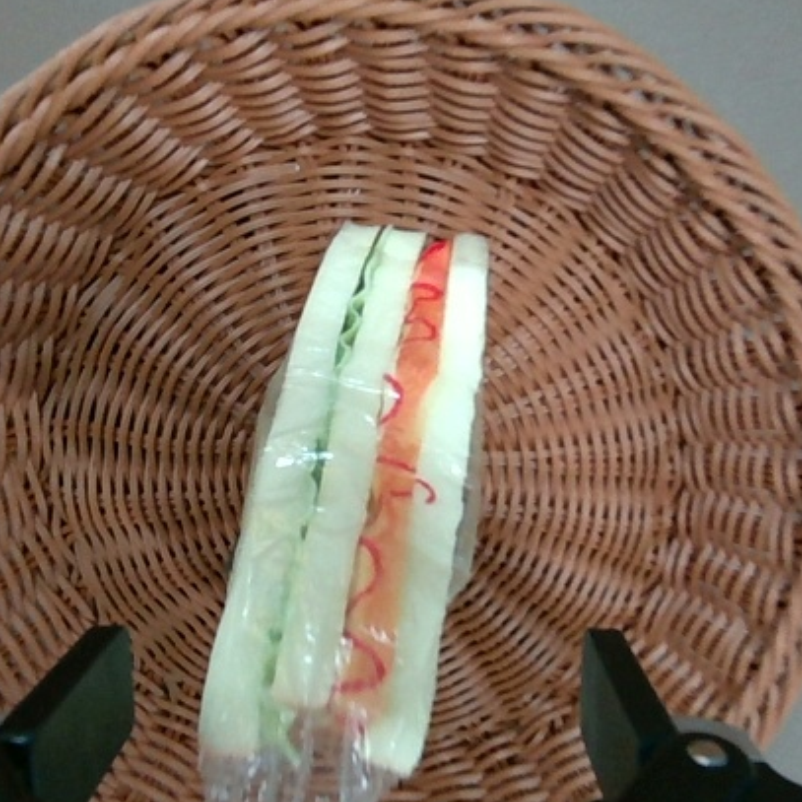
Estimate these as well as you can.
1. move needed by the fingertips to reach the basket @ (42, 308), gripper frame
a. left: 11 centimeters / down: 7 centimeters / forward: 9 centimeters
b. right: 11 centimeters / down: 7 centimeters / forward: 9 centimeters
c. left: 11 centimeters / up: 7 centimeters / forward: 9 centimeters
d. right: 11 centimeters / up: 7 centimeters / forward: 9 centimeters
c
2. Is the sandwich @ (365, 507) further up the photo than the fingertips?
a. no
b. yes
b
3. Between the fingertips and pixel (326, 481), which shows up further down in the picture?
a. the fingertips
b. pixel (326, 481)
a
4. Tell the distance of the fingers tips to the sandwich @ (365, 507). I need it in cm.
3 centimeters.
